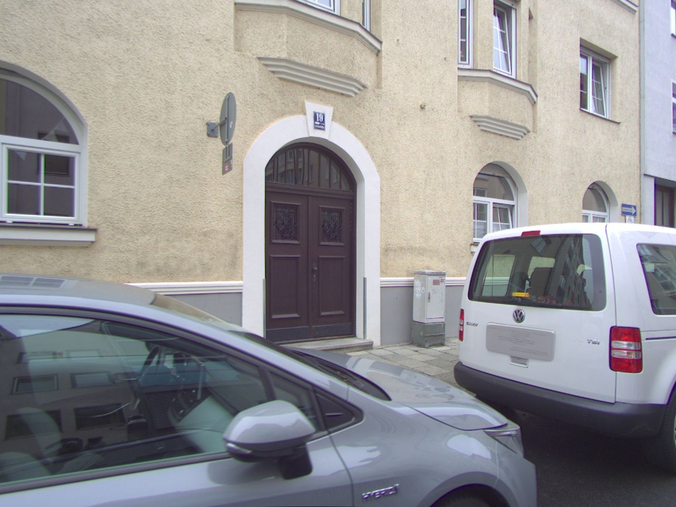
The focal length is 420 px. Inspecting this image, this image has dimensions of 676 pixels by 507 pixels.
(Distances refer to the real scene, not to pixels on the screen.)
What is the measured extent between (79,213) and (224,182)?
175 centimetres

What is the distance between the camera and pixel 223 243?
5421mm

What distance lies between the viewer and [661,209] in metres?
13.8

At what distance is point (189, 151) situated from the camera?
17.0 feet

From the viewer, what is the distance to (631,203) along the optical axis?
38.4 feet

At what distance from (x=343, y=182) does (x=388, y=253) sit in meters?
1.40

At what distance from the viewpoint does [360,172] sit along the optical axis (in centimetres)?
664

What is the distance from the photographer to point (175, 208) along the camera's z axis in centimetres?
509

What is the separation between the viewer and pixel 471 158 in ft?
26.8

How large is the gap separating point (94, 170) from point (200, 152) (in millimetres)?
1249

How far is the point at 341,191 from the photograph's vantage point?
672 cm

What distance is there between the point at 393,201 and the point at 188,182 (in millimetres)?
3391

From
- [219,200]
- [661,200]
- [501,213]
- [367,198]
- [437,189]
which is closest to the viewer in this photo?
[219,200]

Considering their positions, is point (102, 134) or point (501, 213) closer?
point (102, 134)

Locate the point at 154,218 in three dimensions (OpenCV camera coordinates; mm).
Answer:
(-2232, -414, 4945)

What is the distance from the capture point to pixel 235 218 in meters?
5.51

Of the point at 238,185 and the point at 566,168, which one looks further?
the point at 566,168

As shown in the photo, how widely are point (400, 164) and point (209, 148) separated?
3237mm

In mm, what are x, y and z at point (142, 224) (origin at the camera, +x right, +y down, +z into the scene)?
(-2351, -333, 4872)

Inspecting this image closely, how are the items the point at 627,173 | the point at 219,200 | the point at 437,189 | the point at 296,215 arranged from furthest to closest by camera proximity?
the point at 627,173, the point at 437,189, the point at 296,215, the point at 219,200

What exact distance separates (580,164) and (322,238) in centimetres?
732

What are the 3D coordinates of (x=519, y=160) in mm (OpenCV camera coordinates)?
(3787, -1877, 8981)
